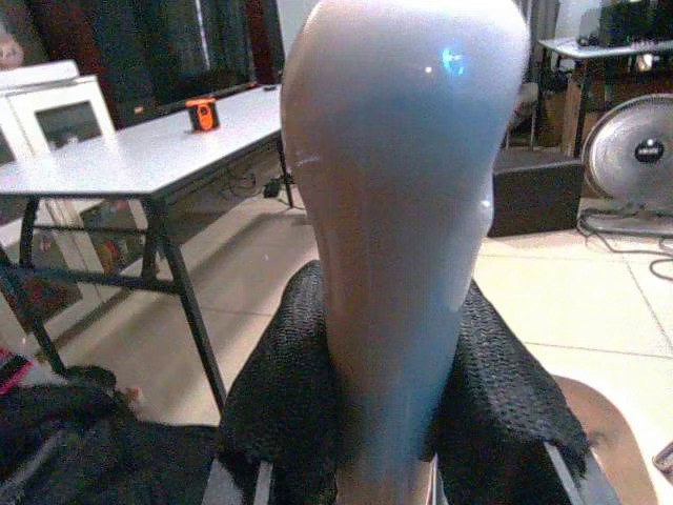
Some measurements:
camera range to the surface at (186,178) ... 75 centimetres.
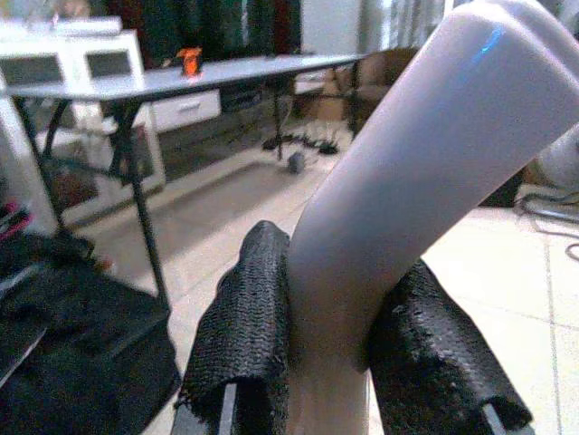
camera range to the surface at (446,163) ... 6 centimetres.
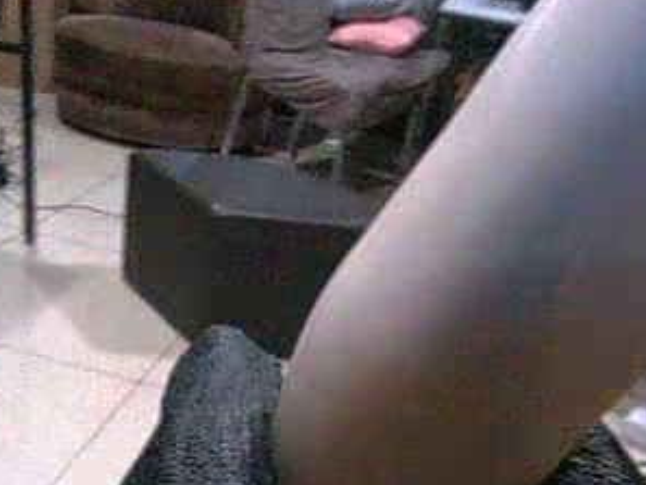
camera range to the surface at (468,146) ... 7 centimetres.
